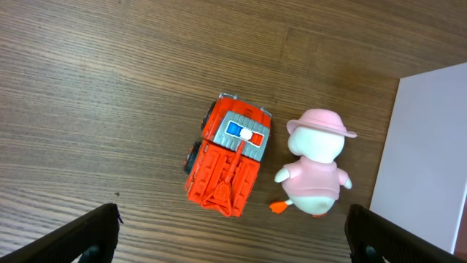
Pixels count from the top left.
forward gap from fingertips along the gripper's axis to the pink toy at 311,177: 10.9 cm
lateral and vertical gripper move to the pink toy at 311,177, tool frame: 7.3 cm to the right; 6.3 cm down
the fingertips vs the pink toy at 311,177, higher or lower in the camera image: lower
